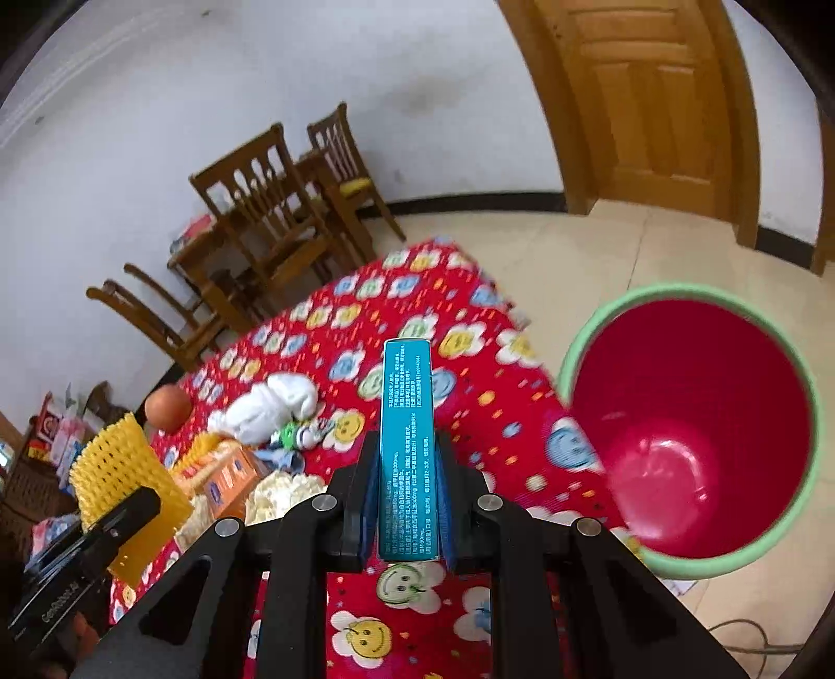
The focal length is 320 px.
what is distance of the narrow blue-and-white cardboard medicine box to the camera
4.2 in
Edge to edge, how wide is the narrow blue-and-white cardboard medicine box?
0.8 in
